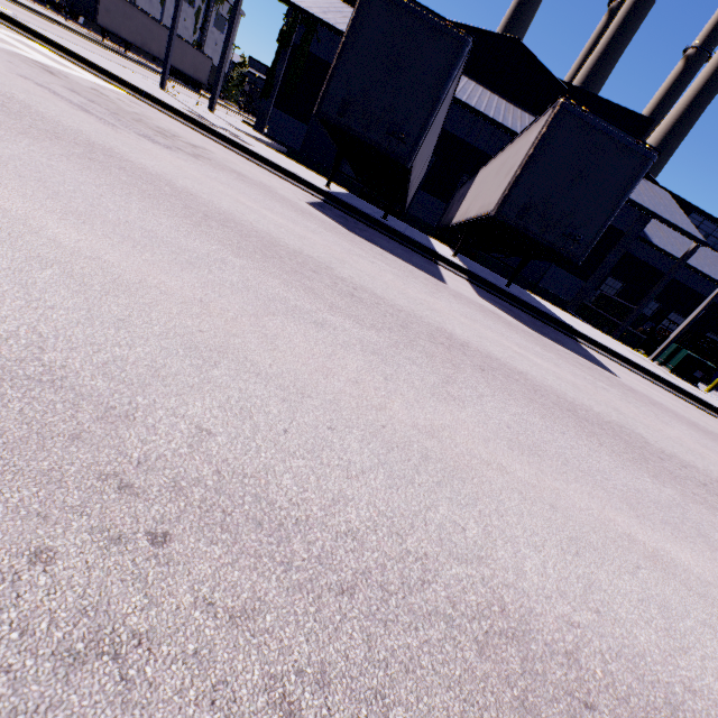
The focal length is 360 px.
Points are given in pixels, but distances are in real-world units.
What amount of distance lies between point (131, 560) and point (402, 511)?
1116 mm

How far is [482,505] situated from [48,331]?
237 cm

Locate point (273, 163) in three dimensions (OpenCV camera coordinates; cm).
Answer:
(-262, -597, 1095)

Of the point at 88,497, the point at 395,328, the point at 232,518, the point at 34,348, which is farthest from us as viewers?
the point at 395,328

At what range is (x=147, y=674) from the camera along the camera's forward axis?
879mm

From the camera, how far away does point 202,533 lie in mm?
1216

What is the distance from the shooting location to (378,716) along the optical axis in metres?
1.02

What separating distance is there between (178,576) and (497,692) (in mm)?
1140

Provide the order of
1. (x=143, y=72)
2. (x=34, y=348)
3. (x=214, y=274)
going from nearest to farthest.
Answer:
1. (x=34, y=348)
2. (x=214, y=274)
3. (x=143, y=72)

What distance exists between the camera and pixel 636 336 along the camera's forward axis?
18547mm

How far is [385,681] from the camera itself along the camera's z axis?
3.62 ft

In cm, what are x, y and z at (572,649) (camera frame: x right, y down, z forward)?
(91, 123, 153)

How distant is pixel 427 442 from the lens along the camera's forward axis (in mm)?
2348

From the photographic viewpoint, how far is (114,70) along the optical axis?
39.3 feet

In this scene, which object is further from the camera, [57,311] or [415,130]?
[415,130]

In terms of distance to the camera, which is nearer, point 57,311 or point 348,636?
point 348,636

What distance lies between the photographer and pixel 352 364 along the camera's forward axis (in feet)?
9.13

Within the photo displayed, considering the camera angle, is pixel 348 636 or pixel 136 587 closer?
pixel 136 587

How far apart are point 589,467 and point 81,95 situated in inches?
399

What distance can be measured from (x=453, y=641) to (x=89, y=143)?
610 cm

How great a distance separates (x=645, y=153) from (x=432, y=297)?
263 inches

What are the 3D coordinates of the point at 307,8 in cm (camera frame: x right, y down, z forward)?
(-226, -1550, 1587)

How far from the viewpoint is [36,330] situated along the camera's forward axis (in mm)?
1609
